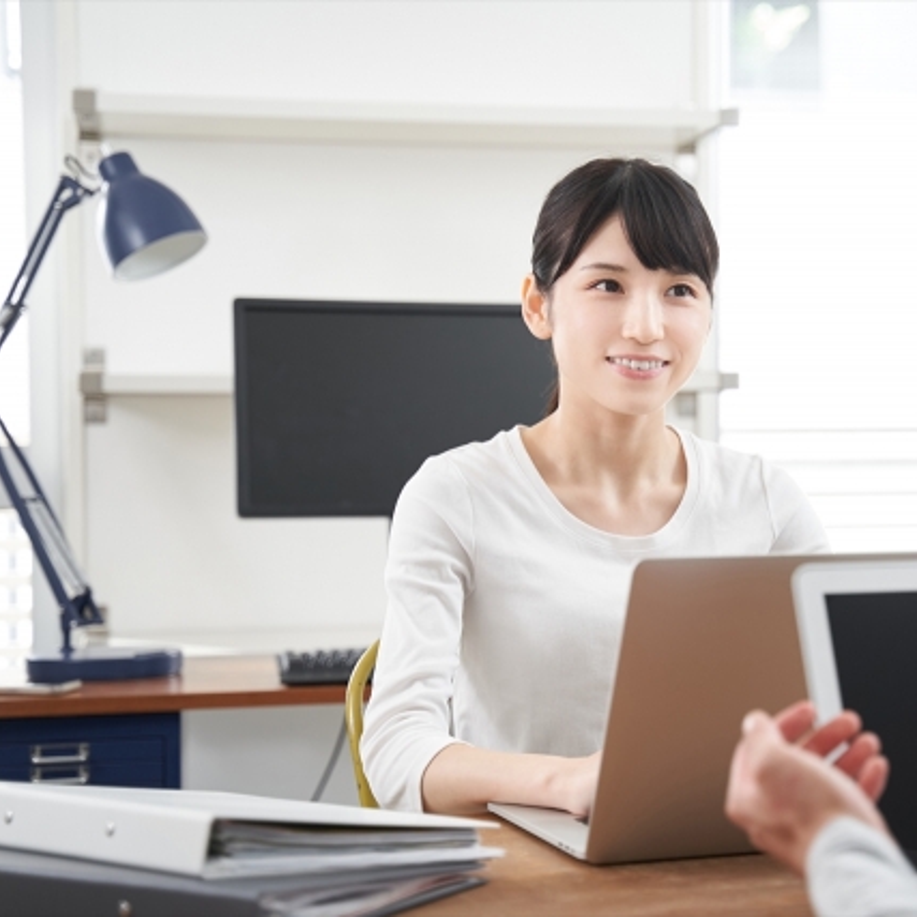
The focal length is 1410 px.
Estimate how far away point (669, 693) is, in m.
1.03
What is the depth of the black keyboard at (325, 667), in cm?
230.5
